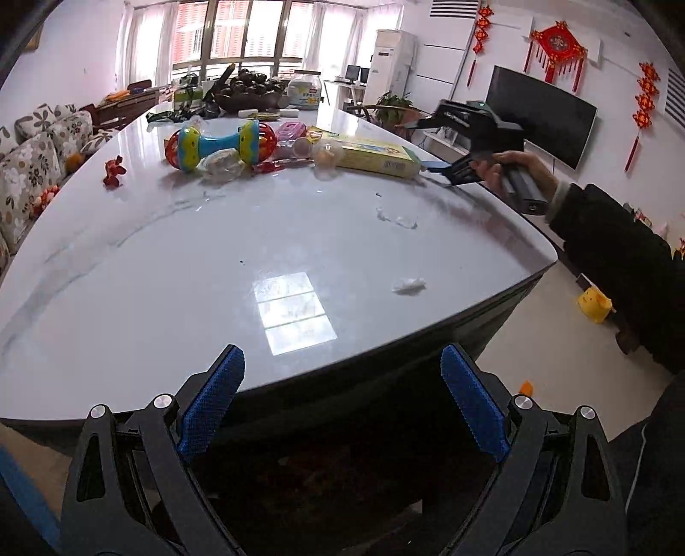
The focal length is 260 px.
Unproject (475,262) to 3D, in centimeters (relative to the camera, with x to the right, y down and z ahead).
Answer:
(12.9, -1.7, 24.0)

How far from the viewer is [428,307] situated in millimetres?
183

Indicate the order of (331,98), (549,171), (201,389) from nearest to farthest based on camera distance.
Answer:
(201,389) < (549,171) < (331,98)

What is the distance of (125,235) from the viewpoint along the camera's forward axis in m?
0.18

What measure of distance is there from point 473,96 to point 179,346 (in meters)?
3.15

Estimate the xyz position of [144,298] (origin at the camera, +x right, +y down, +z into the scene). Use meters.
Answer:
(-0.135, 0.013, 0.141)

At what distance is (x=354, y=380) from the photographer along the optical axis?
16.7 centimetres

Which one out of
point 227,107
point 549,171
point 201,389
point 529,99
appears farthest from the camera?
point 529,99

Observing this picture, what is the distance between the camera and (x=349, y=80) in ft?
10.78

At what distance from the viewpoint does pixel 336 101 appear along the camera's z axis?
3548 millimetres

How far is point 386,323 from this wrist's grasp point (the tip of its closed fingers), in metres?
0.04

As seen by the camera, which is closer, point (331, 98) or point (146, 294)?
point (146, 294)

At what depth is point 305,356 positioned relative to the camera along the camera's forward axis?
0.14 meters

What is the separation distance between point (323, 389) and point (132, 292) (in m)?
0.15

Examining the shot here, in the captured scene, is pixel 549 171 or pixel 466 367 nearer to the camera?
pixel 466 367

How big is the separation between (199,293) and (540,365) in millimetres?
1480

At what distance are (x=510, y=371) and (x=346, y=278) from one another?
1.18 meters

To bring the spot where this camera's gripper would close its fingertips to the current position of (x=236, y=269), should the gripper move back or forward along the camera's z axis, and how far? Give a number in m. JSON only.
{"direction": "forward", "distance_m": 0.046}

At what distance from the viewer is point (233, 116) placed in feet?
1.87

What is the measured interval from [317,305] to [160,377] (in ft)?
0.35

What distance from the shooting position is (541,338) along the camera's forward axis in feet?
3.86

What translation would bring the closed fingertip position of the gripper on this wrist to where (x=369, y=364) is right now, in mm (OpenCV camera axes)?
(16, 19, 30)

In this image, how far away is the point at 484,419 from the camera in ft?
0.23

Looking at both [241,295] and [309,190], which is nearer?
[241,295]

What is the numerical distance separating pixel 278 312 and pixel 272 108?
0.76 metres

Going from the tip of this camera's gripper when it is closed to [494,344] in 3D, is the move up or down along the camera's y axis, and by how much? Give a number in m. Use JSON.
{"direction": "down", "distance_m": 0.277}

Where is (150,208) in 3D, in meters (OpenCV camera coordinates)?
(-0.203, -0.075, 0.215)
